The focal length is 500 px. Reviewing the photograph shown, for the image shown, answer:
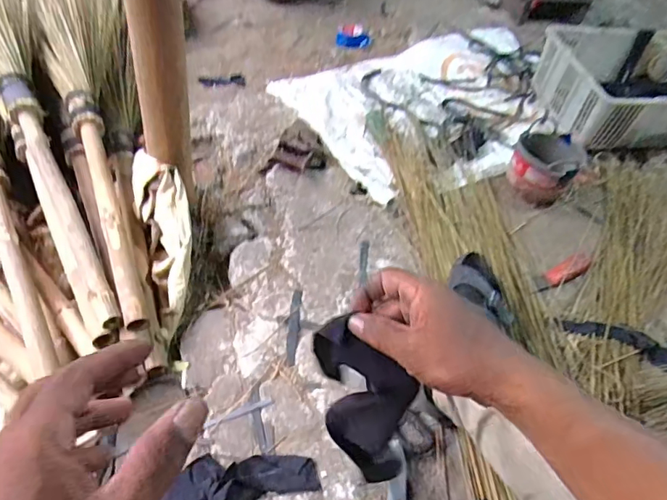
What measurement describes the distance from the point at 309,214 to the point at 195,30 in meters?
0.800

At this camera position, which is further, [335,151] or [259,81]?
[259,81]

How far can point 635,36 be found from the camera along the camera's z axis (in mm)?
1262

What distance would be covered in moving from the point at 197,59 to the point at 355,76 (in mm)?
422

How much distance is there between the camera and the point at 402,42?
1.448 meters

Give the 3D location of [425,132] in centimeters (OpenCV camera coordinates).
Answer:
(21.6, -27.5, 117.1)

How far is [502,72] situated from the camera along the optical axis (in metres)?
1.344

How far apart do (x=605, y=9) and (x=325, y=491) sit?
5.391 ft

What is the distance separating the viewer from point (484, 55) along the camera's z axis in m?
1.388

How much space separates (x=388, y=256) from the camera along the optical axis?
0.946 m

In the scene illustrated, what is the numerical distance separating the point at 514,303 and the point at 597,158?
0.519 m

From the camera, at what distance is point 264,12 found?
151.5 centimetres

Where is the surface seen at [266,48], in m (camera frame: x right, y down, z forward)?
(-0.188, -0.567, 1.407)

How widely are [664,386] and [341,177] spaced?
687 millimetres

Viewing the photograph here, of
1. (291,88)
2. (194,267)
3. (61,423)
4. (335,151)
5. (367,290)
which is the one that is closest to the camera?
(61,423)

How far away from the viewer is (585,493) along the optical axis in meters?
0.322

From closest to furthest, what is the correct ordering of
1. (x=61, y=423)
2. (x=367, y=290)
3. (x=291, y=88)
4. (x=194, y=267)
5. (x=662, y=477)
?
(x=61, y=423), (x=662, y=477), (x=367, y=290), (x=194, y=267), (x=291, y=88)

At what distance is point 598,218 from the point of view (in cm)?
106.4

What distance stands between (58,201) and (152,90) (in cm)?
26.0

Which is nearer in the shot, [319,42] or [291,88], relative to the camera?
[291,88]

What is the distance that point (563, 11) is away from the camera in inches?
58.51

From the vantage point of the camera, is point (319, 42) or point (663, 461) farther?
point (319, 42)

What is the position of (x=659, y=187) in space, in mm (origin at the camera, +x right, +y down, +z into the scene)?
(752, -145, 1157)
